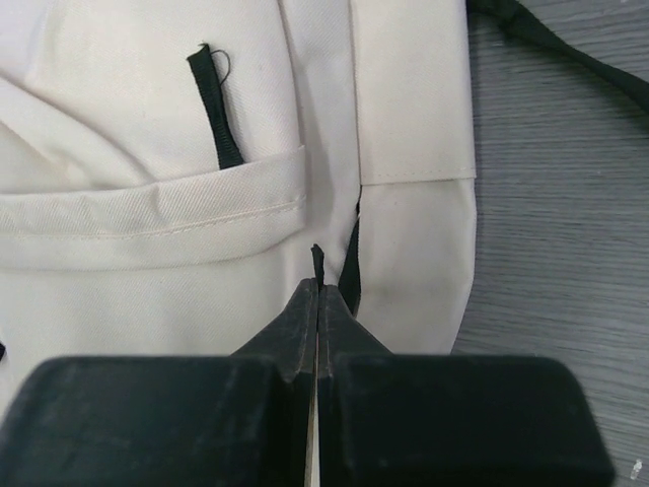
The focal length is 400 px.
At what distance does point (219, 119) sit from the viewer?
0.592ft

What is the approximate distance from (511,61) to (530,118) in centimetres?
2.8

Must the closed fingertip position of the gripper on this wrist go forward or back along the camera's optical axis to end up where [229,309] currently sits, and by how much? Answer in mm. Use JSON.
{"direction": "forward", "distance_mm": 47}

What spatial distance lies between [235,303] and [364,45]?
0.134 metres

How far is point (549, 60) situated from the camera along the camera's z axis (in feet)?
0.570

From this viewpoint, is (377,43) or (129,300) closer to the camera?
(377,43)

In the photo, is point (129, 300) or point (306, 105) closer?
point (306, 105)

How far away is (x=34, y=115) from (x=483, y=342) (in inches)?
9.68

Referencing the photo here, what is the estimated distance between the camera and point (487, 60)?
0.604 feet

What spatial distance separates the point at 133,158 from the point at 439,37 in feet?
0.500

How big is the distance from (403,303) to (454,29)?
0.392 feet

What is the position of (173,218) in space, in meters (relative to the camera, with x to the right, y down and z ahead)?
(-0.070, -0.011, 0.183)

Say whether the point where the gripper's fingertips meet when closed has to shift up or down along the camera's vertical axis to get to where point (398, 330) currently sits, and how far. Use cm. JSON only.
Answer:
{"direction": "down", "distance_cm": 2.2}

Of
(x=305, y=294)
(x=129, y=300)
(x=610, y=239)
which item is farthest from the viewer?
(x=129, y=300)

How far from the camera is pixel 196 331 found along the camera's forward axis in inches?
7.89

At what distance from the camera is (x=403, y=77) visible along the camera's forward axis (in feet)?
0.565

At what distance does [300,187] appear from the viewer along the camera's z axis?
18.1 centimetres

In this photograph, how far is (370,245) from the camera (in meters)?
0.184

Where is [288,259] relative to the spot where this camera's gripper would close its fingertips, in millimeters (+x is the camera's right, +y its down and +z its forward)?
(-15, -10, 42)

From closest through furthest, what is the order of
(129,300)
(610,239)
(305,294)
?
1. (305,294)
2. (610,239)
3. (129,300)

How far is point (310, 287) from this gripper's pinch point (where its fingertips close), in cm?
1.2

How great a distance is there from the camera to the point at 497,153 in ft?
0.597

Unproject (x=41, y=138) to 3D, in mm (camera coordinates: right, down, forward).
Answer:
(-144, -53, 199)

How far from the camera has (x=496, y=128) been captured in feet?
0.598

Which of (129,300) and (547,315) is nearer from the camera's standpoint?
(547,315)

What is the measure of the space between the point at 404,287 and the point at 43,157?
194mm

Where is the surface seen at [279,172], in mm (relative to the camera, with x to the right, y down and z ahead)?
(-21, -31, 177)
